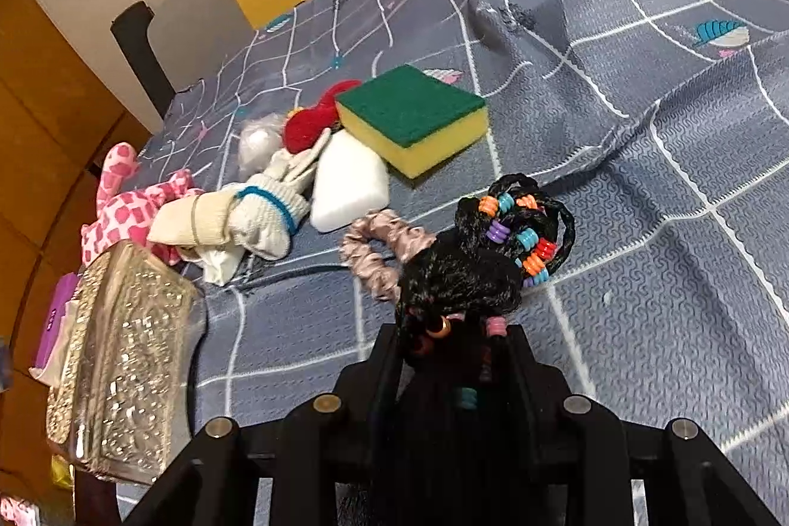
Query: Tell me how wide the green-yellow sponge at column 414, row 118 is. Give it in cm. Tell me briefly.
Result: I'd say 7.6 centimetres.
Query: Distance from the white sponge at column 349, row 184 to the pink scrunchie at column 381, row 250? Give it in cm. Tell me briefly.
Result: My estimate is 6.1 centimetres.
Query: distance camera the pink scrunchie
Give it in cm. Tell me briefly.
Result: The depth is 21.8 centimetres.
